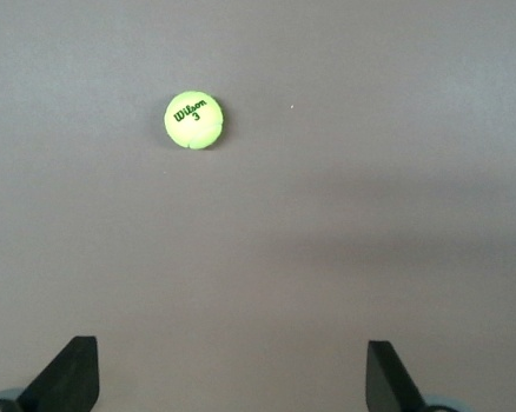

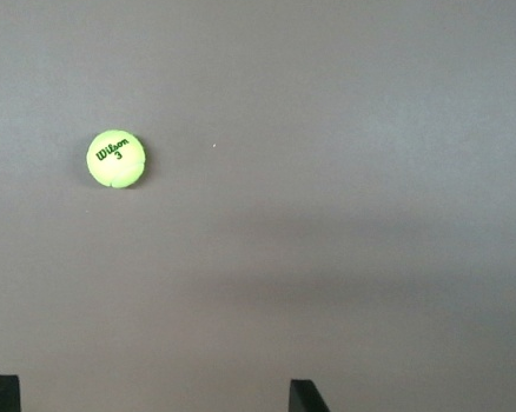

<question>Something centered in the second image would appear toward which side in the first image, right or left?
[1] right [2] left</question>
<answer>[1]</answer>
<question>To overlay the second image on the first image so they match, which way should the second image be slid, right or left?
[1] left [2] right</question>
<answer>[2]</answer>
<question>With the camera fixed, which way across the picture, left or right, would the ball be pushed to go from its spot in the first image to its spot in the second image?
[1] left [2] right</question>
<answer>[1]</answer>
